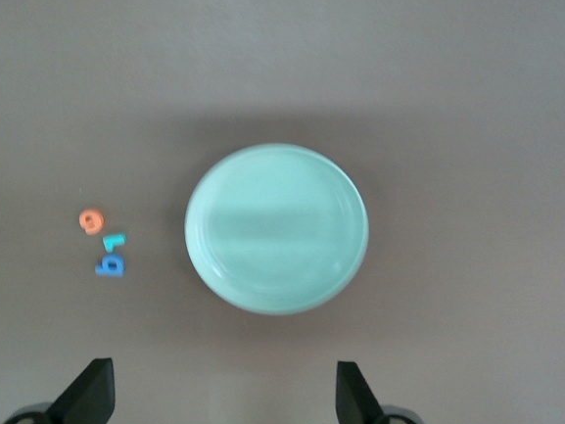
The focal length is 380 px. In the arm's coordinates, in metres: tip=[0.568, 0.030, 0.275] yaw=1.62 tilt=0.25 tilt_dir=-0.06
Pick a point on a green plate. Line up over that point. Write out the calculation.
Green plate: at (277, 227)
Spot straight below the gripper: (247, 197)
Gap right in the image ≈ 0.033 m
Gap up in the image ≈ -0.037 m
Image right, in the arm's axes = (cos(yaw), sin(yaw)) = (cos(1.62), sin(1.62)) = (-0.049, 0.999)
Image up, in the arm's axes = (-sin(yaw), cos(yaw)) = (-0.999, -0.049)
Move = gap right × image right + gap up × image up = 0.033 × (-0.049, 0.999) + (-0.037) × (-0.999, -0.049) = (0.035, 0.035) m
Target = tip + move = (0.568, 0.030) + (0.035, 0.035) = (0.603, 0.065) m
Length of the move = √(0.035² + 0.035²) = 0.049 m
Lined up already (within 0.02 m)? 0.049 ≥ 0.02, so no
